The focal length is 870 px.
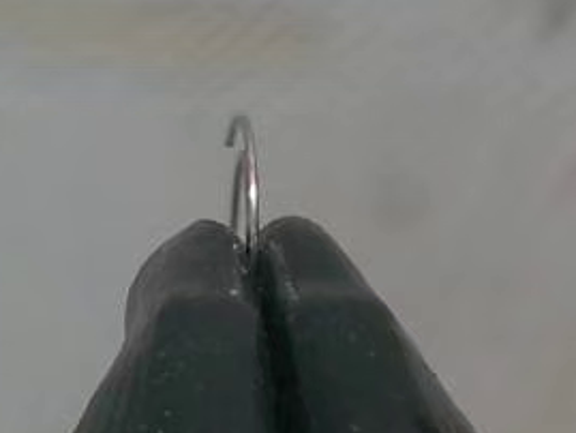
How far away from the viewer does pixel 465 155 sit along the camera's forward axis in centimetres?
25.8

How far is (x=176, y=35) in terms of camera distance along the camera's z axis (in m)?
0.240

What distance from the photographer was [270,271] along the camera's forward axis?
8.5 cm

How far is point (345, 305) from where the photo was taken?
0.076 meters

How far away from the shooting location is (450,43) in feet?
0.793

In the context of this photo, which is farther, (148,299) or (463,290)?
(463,290)

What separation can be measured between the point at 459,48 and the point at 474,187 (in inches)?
1.68

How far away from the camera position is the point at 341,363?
0.228 ft

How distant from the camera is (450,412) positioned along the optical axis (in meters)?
0.070

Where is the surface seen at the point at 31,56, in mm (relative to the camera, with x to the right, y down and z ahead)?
(-74, -46, 243)

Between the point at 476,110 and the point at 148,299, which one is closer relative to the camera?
the point at 148,299

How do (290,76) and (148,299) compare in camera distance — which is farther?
(290,76)

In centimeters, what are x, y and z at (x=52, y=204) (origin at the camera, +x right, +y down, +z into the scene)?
(-7.4, -0.4, 26.6)

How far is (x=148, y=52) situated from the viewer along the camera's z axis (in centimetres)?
24.3

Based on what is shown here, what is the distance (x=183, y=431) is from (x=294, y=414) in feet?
0.033

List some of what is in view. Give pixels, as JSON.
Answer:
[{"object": "thin metal key ring", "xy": [243, 181]}]

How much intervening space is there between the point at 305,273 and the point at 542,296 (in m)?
0.214
